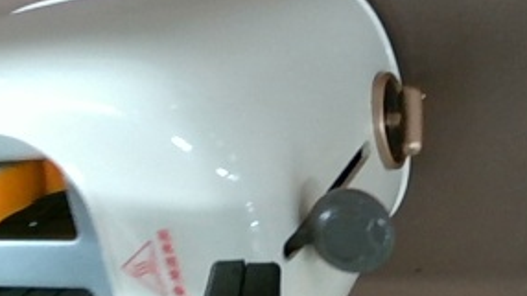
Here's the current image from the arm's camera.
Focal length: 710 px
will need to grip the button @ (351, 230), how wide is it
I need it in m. My estimate is 0.025m.
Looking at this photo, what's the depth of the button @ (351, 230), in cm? I'd say 19.4cm.
